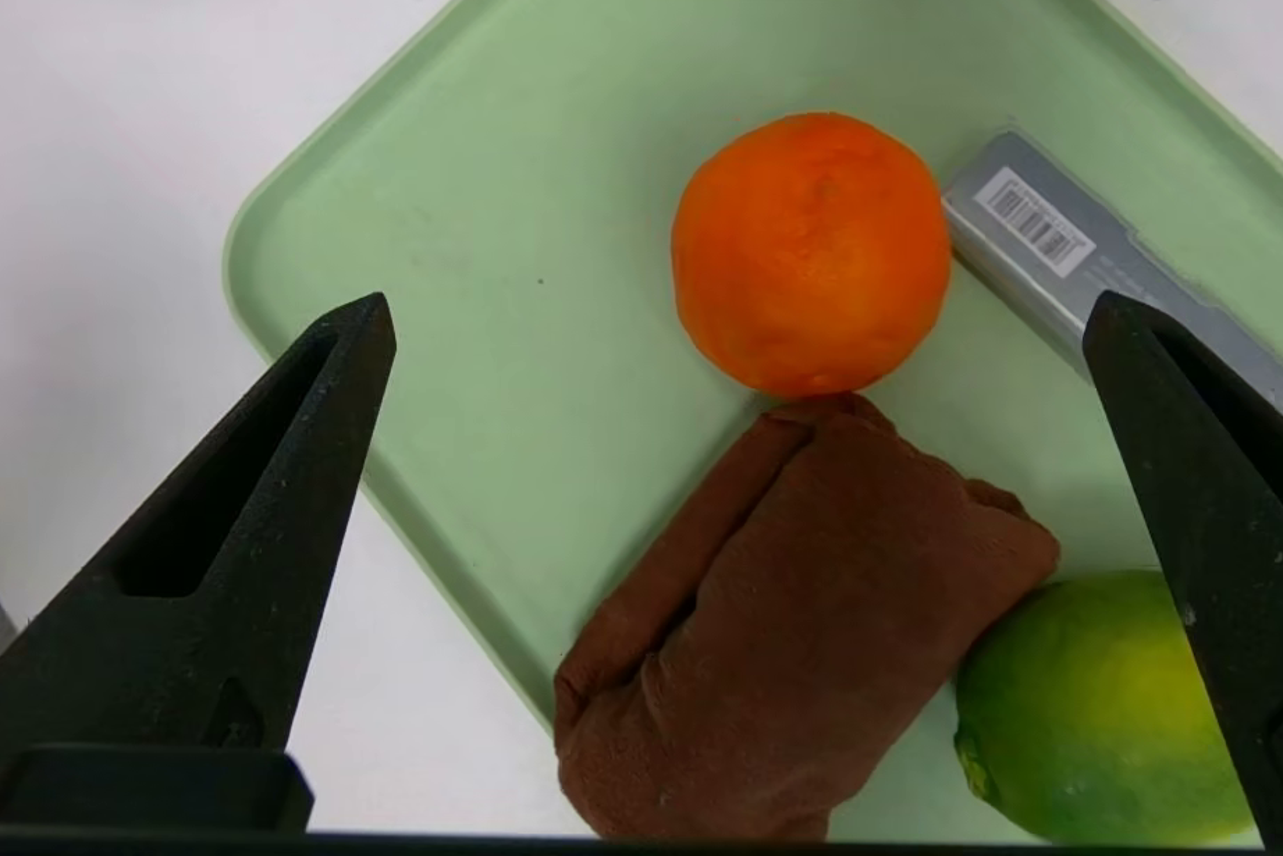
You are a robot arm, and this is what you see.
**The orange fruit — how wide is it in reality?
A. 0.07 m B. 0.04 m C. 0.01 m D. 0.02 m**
A

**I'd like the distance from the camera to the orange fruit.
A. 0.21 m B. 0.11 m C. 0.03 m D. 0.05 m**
A

